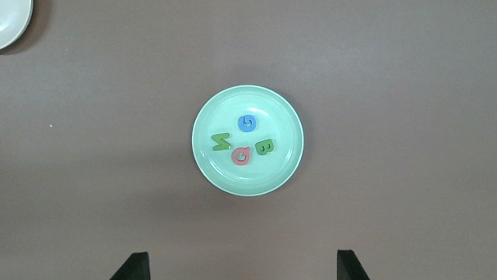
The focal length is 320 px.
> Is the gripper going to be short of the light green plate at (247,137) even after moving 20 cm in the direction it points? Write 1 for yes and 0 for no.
1
